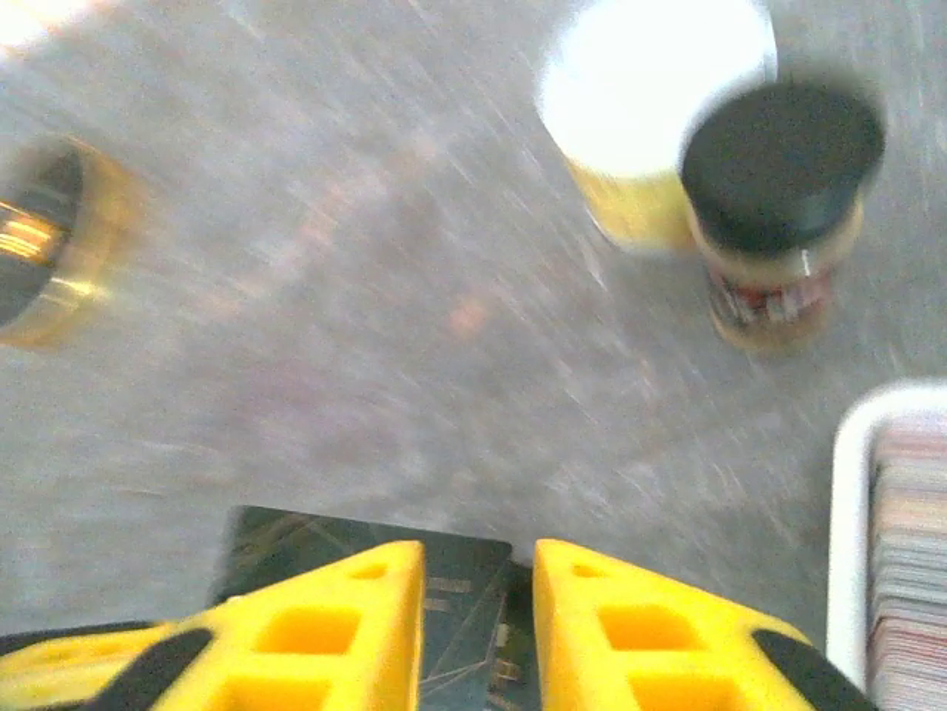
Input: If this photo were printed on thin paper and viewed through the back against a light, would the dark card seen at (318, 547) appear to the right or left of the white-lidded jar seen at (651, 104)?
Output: right
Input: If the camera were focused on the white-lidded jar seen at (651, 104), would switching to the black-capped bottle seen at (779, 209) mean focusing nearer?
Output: yes
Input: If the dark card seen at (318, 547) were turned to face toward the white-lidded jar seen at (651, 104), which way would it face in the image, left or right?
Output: right
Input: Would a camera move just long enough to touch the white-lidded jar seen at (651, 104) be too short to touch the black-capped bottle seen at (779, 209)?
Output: no
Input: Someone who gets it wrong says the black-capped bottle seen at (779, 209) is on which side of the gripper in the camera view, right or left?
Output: left
